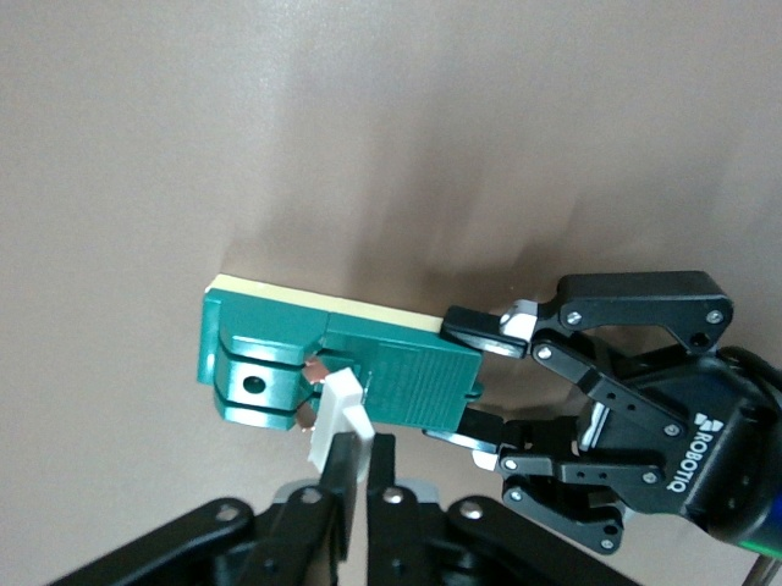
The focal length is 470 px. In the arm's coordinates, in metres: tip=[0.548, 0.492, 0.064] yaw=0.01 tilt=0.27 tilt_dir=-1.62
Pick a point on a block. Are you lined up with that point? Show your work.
Block: pixel (368, 366)
Going straight down, the gripper lands at: (368, 399)
Gap right in the image ~ 0.001 m
Gap up in the image ~ 0.016 m
Image right, in the arm's axes = (cos(yaw), sin(yaw)) = (cos(0.01), sin(0.01)) = (1.000, 0.010)
Image up, in the arm's axes = (-sin(yaw), cos(yaw)) = (-0.010, 1.000)
Move = gap right * image right + gap up * image up = 0.001 * (1.000, 0.010) + 0.016 * (-0.010, 1.000) = (0.001, 0.016) m
Goal = tip + move = (0.548, 0.492) + (0.001, 0.016) = (0.549, 0.508) m
Length of the move = sqrt(0.001**2 + 0.016**2) = 0.016 m
Lined up (within 0.02 m)? 0.016 < 0.02, so yes
